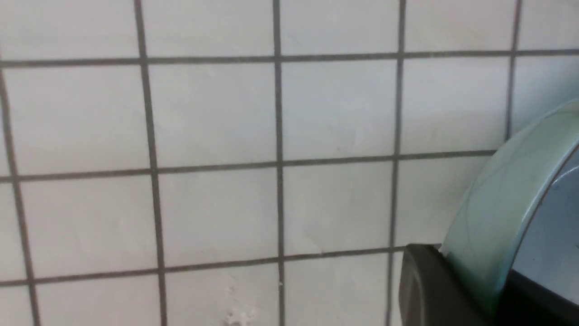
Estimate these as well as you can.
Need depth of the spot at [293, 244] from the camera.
0.169m.
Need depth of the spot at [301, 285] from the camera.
0.173m.
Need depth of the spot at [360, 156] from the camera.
0.167m.
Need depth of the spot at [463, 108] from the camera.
0.170m.
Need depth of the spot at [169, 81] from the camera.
0.149m.
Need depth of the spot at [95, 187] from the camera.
0.152m.
